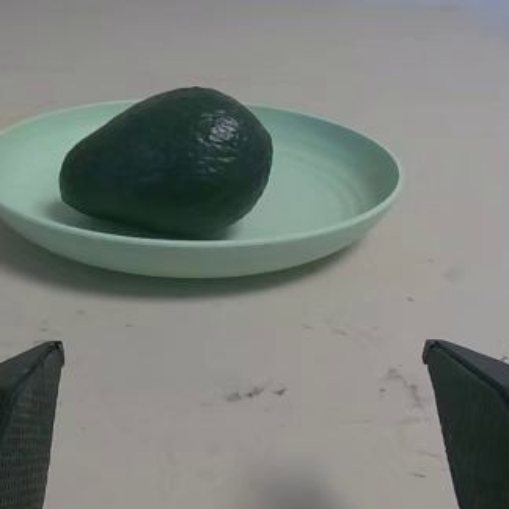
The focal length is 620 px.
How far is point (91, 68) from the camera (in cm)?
47.3
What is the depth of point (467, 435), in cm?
10.7
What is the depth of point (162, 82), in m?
0.45
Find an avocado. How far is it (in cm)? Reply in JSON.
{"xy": [178, 165], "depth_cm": 22.0}
